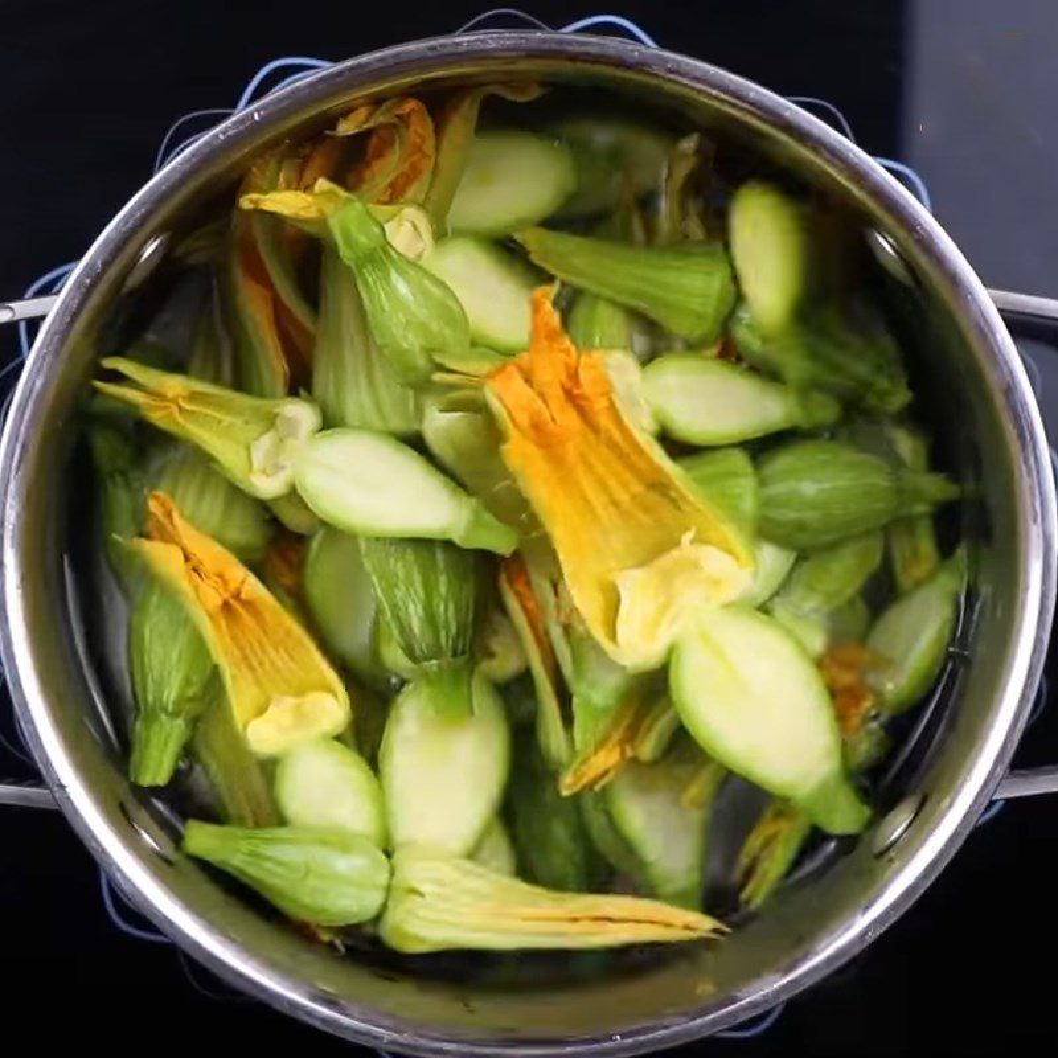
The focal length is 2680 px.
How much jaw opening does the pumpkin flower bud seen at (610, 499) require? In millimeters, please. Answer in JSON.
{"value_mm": 28}
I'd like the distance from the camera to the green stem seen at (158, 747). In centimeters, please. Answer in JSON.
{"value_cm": 56.5}
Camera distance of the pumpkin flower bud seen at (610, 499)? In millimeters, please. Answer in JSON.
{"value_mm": 535}
